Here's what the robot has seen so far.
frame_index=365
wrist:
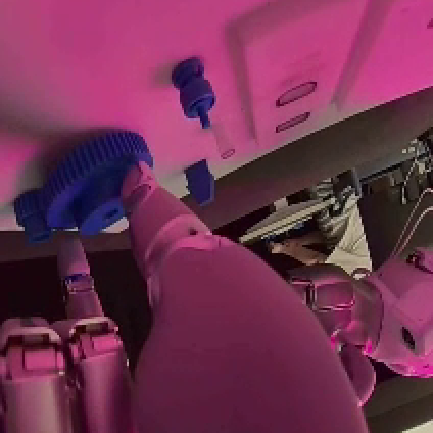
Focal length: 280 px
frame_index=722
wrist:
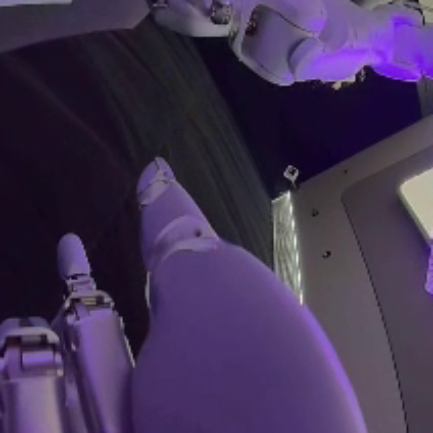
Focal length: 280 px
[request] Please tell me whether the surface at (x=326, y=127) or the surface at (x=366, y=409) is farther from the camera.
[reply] The surface at (x=326, y=127)
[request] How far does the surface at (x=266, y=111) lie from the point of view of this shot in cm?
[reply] 290.2 centimetres
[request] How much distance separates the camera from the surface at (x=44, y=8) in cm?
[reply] 33.3 centimetres
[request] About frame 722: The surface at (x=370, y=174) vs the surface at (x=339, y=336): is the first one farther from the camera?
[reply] Yes
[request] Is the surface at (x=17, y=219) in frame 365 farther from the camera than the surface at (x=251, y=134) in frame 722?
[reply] No
